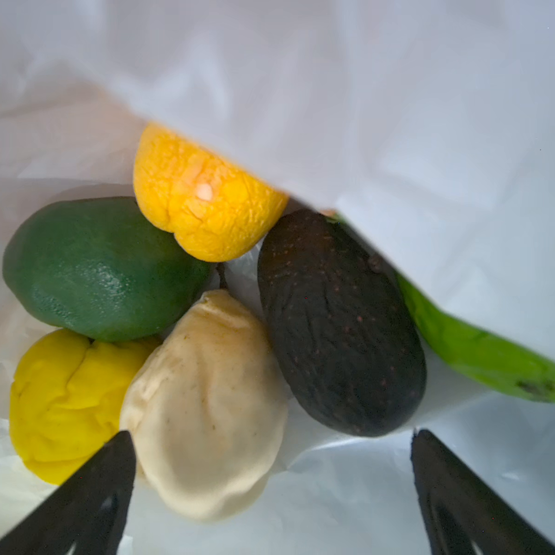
Query: how far r the fingers from the black oval fruit @ [349, 353]
(in m) Roughly is fine. Just the number.
Result: 0.04
